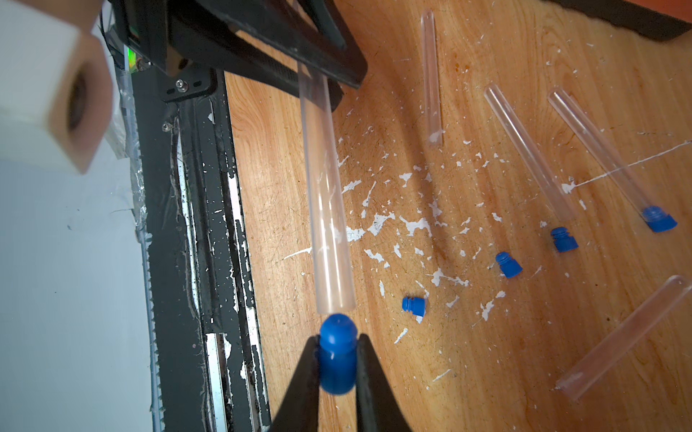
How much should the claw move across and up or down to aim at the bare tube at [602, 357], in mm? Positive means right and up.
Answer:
+247, -130
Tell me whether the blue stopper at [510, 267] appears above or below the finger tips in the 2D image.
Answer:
above
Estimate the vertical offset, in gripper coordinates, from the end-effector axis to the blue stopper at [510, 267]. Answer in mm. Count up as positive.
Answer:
-63
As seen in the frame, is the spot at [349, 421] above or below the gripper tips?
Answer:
below
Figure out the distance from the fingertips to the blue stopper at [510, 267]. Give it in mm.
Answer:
216
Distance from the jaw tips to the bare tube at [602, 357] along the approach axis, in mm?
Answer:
86
